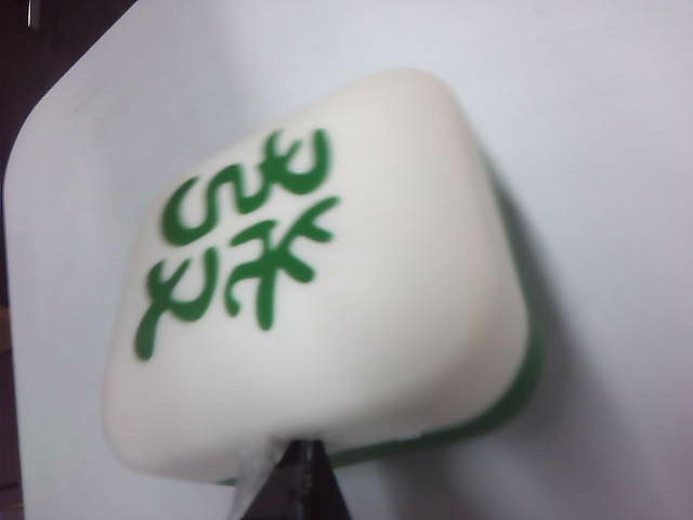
Question: How far is the foam mahjong at (325, 282) displaced sideways from the gripper fingers?
Answer: right by 3 mm

Question: How far away along the pointing direction is the foam mahjong at (325, 282) from the gripper fingertips?
Answer: 22 mm

Question: For alignment with the foam mahjong at (325, 282), how much vertical motion in the tool frame does the gripper need?
Answer: up by 24 mm

